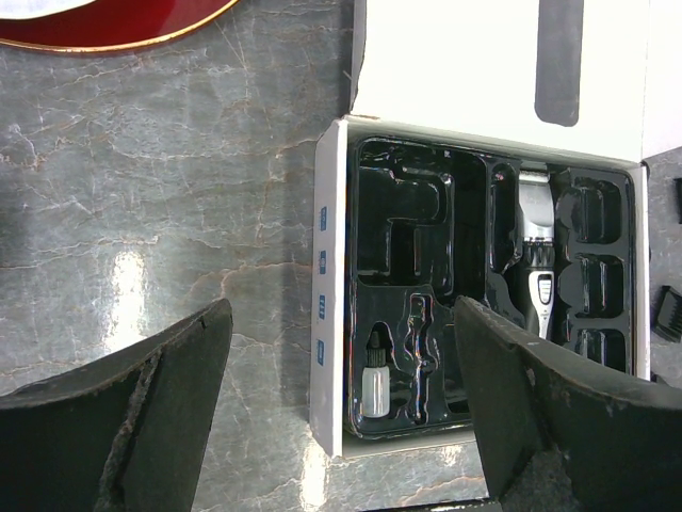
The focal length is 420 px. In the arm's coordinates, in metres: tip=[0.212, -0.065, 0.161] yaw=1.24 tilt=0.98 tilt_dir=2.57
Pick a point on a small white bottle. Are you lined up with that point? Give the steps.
Small white bottle: at (375, 373)
Where the gripper would land if it went straight down: (271, 297)
Offset right in the picture ~ 0.058 m
Offset up in the picture ~ -0.048 m
Picture right, in the arm's axes = (cos(yaw), sin(yaw)) = (cos(1.24), sin(1.24)) = (0.325, 0.946)
Picture up, in the arm's axes = (-sin(yaw), cos(yaw)) = (-0.946, 0.325)
Move = offset right * picture right + offset up * picture up = 0.058 * (0.325, 0.946) + (-0.048) * (-0.946, 0.325) = (0.064, 0.039) m
Goal = tip + move = (0.212, -0.065) + (0.064, 0.039) = (0.276, -0.026) m
Length of the move = sqrt(0.064**2 + 0.039**2) = 0.075 m
Lined up (within 0.02 m)? 0.075 >= 0.02, so no
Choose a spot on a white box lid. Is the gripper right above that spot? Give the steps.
White box lid: at (441, 64)
Where the gripper would land if it went straight down: (271, 297)
Offset right in the picture ~ 0.100 m
Offset up in the picture ~ 0.153 m
Picture right, in the arm's axes = (cos(yaw), sin(yaw)) = (cos(1.24), sin(1.24)) = (0.325, 0.946)
Picture up, in the arm's axes = (-sin(yaw), cos(yaw)) = (-0.946, 0.325)
Move = offset right * picture right + offset up * picture up = 0.100 * (0.325, 0.946) + 0.153 * (-0.946, 0.325) = (-0.112, 0.144) m
Goal = tip + move = (0.212, -0.065) + (-0.112, 0.144) = (0.100, 0.079) m
Length of the move = sqrt((-0.112)**2 + 0.144**2) = 0.182 m
Lined up (within 0.02 m)? 0.182 >= 0.02, so no
